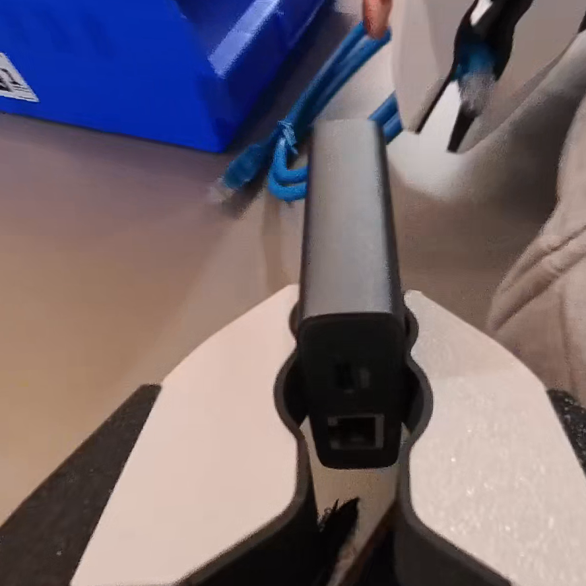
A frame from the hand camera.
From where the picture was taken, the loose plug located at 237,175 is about 274 millimetres away.
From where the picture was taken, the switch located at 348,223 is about 96 millimetres away.
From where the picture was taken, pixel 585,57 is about 302 millimetres away.
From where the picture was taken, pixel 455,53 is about 177 millimetres away.
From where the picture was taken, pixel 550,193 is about 246 millimetres away.
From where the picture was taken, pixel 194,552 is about 66 millimetres away.
